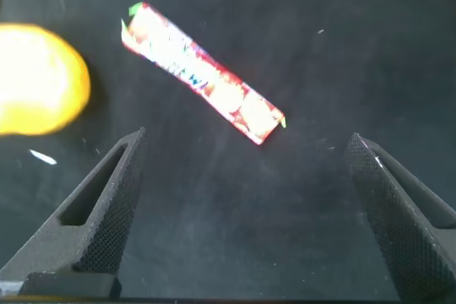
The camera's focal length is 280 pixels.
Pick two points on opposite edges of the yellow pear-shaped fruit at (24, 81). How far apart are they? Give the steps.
Actual span ≈ 7.2 cm
Opposite edges: (24, 24), (24, 134)
Span in pixels = 134 - 24 = 110 px
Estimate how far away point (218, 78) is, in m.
0.193
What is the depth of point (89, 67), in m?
0.212
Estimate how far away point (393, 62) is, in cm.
19.5
